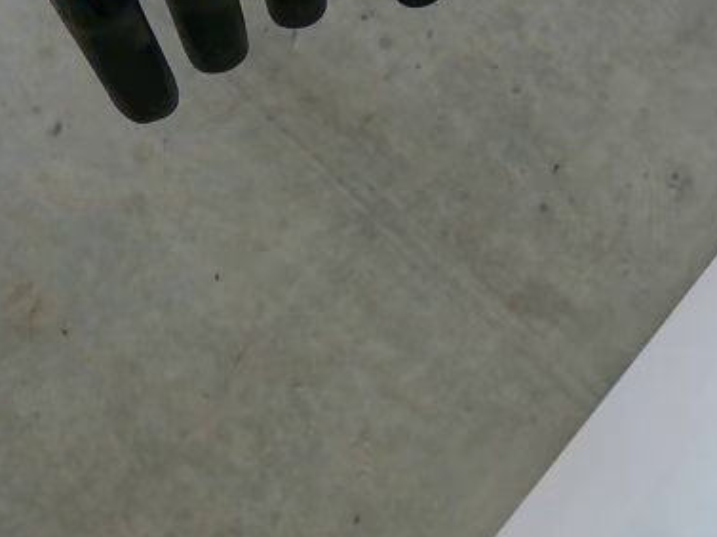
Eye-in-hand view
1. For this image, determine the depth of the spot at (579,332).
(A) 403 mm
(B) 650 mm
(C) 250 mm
(B)
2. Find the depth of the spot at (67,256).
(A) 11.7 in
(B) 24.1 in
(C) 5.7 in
(B)
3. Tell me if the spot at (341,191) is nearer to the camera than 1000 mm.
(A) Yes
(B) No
(A)
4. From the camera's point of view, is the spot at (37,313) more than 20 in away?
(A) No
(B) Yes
(B)
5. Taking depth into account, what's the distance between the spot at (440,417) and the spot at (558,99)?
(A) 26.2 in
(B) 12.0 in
(B)
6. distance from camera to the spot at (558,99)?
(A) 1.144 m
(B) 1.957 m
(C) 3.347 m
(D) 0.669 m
(D)
